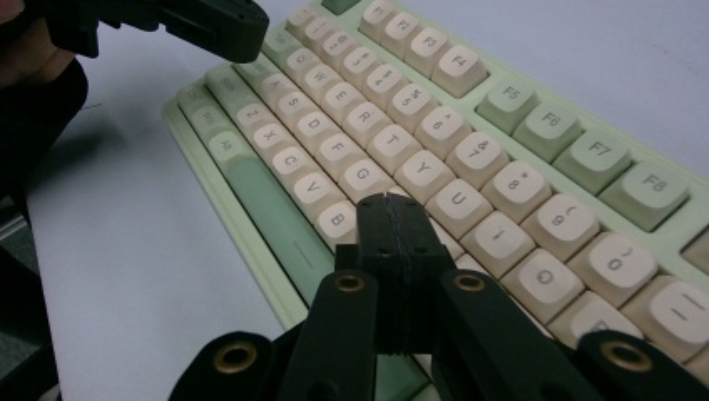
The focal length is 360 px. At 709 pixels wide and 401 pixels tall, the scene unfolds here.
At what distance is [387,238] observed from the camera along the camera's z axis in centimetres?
8.5

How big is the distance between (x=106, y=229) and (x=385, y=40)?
0.176m

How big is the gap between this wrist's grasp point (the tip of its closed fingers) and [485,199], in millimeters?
45

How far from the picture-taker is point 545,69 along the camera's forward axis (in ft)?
0.628

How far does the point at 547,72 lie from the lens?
19.0 cm

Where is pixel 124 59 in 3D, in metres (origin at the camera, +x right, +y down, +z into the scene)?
(-0.171, -0.107, 0.270)

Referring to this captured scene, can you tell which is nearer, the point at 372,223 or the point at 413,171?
the point at 372,223

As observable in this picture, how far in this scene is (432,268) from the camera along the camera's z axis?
76mm

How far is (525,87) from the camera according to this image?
142 mm

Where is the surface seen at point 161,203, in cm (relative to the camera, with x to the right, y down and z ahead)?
(-10.3, 0.1, 19.5)

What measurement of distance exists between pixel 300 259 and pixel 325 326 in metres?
0.079

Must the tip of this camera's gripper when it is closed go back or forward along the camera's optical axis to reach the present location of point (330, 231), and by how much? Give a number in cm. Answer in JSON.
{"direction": "forward", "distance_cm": 2.5}

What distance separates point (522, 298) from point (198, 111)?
0.562 feet

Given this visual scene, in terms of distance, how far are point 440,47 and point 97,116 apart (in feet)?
0.741

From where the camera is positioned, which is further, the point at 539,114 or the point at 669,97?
the point at 669,97

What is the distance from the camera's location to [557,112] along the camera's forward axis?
0.134m

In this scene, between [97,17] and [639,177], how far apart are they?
20.8 cm

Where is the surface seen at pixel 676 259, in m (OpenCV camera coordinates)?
(0.100, 0.018, 0.111)

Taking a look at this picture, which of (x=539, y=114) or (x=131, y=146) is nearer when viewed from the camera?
(x=539, y=114)

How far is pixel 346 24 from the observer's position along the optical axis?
19.7 centimetres

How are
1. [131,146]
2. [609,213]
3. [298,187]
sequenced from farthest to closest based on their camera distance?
[131,146] > [298,187] > [609,213]

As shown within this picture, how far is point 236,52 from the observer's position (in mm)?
154

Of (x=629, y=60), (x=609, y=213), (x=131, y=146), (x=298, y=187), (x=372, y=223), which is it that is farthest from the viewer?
(x=131, y=146)

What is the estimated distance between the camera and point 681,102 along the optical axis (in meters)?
0.167

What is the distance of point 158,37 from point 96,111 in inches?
3.00

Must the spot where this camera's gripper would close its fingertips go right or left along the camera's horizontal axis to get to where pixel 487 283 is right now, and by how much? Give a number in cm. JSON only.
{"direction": "right", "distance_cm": 1.7}

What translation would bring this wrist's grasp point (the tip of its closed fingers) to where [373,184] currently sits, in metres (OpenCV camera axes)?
(-0.001, -0.015, 0.031)
